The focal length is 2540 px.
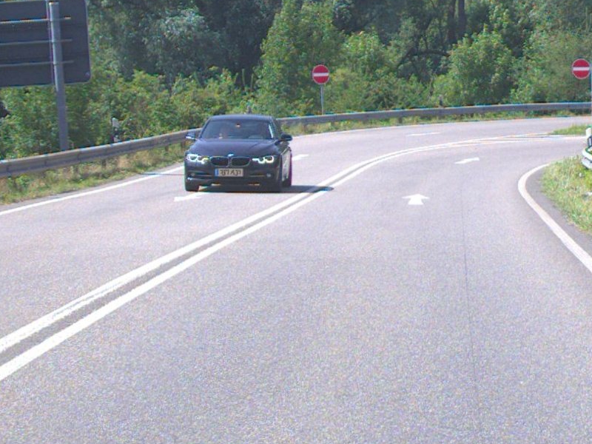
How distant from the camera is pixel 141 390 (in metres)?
13.7

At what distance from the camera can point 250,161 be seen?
47252 millimetres

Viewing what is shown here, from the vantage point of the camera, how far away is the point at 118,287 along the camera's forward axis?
2089 centimetres

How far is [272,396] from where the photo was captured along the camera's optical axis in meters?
13.3

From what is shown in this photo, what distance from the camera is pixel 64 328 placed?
1712 centimetres

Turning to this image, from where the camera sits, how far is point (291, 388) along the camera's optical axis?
541 inches

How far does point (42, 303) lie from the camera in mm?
19209

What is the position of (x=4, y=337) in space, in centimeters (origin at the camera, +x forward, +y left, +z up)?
(1651, 187, -74)

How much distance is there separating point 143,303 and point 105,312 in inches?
32.9

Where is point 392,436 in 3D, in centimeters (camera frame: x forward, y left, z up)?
(1182, -45, -99)

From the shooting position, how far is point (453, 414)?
1262 cm

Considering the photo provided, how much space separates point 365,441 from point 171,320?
21.0ft

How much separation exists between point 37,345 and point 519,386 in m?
3.61

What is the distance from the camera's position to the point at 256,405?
1290cm

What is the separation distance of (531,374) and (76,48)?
43645 mm

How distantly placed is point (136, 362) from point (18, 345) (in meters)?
1.34

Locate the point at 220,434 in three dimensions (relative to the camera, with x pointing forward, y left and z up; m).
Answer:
(11.92, 0.35, -0.98)

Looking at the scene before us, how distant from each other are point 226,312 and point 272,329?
1404mm
